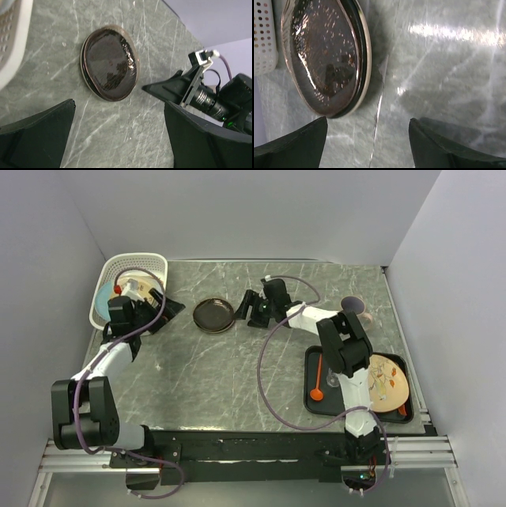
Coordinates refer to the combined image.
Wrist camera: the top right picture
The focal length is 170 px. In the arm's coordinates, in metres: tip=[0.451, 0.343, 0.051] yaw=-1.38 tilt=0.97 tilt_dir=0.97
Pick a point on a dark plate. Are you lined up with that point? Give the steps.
Dark plate: pixel (327, 56)
Going straight down, the gripper lands at: (392, 112)
Gap right in the image ~ -0.084 m
Gap up in the image ~ 0.053 m
Image right, in the arm's axes = (cos(yaw), sin(yaw)) = (cos(-1.38), sin(-1.38)) = (0.190, -0.982)
Image up, in the arm's axes = (-sin(yaw), cos(yaw)) = (0.982, 0.190)
Move = gap right * image right + gap up * image up = -0.084 * (0.190, -0.982) + 0.053 * (0.982, 0.190) = (0.036, 0.093) m
New position = tip + move = (0.451, 0.343) + (0.036, 0.093) = (0.487, 0.436) m
Length of the move = sqrt(0.036**2 + 0.093**2) = 0.100 m
Lined up (within 0.02 m)? 0.100 >= 0.02, so no
